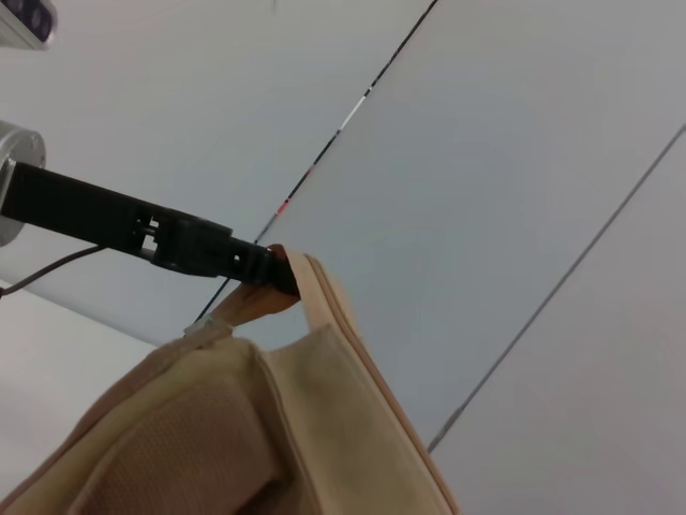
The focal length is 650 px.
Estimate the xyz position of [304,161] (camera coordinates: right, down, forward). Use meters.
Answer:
(-0.057, -0.123, 0.820)

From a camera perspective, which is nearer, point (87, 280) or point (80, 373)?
point (80, 373)

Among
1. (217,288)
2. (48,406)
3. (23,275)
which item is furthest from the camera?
(217,288)

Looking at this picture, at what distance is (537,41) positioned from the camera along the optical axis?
25.91 inches

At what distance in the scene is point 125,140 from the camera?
2.346 ft

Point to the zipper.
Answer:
(355, 355)

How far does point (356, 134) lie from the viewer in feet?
2.603

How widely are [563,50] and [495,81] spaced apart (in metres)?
0.072

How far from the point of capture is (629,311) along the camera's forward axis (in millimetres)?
470

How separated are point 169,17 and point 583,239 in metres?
0.472

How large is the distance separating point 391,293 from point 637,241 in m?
0.230

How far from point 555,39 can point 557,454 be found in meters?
0.402

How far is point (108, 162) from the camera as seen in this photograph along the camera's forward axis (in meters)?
0.717

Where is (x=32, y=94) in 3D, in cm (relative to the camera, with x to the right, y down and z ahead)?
(-31.8, -16.4, 65.6)

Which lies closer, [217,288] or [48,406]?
[48,406]

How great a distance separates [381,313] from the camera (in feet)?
2.068

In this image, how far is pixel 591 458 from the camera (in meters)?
0.443

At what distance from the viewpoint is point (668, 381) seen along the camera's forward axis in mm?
432
